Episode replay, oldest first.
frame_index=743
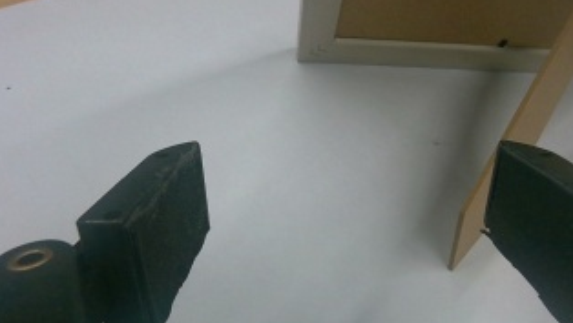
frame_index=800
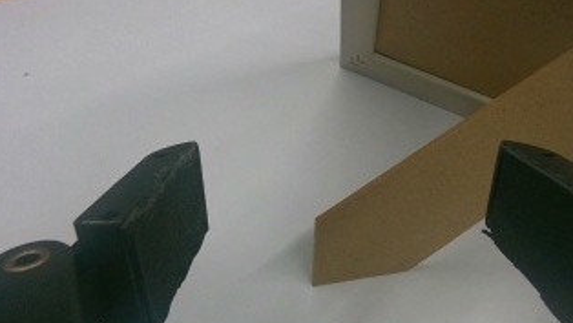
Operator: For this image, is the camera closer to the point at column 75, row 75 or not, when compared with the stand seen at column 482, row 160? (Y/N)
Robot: N
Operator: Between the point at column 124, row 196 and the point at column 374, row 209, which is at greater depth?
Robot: point at column 374, row 209
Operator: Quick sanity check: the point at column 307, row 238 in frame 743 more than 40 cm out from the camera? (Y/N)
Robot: N
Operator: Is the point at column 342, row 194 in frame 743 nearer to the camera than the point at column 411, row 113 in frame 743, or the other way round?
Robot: point at column 342, row 194 in frame 743
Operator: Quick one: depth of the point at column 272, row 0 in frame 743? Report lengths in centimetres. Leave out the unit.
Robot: 34.0
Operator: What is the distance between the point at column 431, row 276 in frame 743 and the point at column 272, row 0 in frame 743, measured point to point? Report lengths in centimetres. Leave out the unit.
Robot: 26.2
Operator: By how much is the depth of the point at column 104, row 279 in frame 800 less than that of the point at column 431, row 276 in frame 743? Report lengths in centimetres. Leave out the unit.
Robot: 9.9
